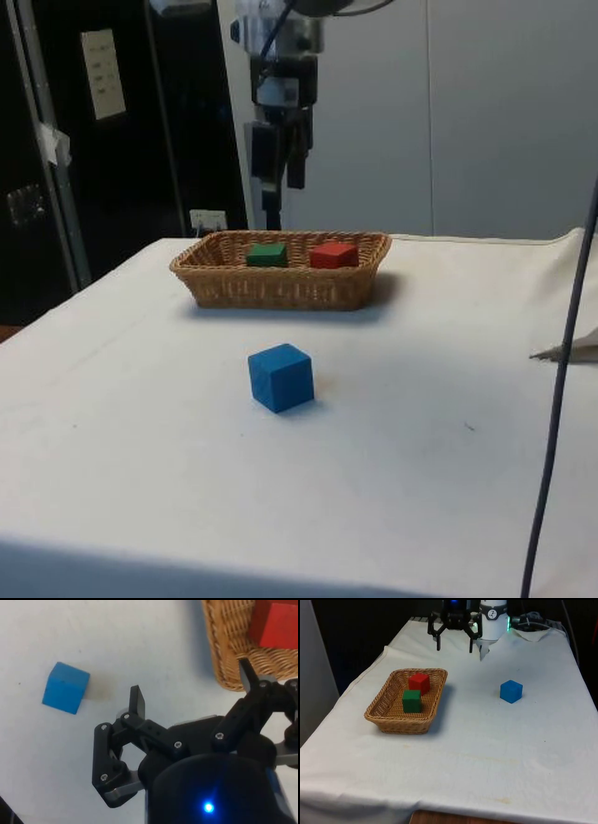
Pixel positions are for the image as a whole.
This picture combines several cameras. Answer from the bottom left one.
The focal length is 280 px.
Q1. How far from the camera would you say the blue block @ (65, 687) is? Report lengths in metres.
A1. 0.390 m, roughly.

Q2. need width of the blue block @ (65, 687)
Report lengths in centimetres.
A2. 5.1 cm

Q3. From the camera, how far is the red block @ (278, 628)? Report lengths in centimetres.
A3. 32.4 cm.

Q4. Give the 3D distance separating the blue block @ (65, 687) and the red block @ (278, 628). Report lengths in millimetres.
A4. Roughly 277 mm in a straight line.

